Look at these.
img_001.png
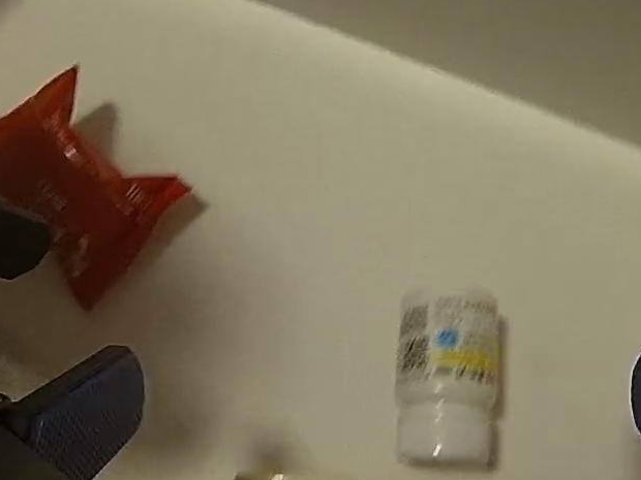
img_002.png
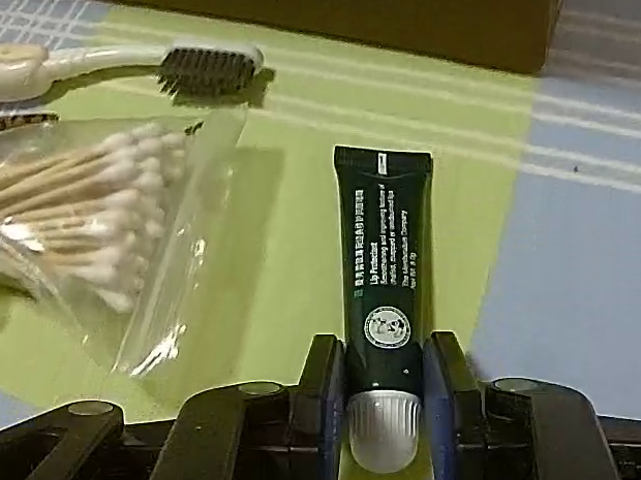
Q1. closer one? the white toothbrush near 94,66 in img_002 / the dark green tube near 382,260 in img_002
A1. dark green tube

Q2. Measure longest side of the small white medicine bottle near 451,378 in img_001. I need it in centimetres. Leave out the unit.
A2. 5

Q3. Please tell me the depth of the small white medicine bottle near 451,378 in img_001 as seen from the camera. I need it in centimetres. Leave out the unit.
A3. 20

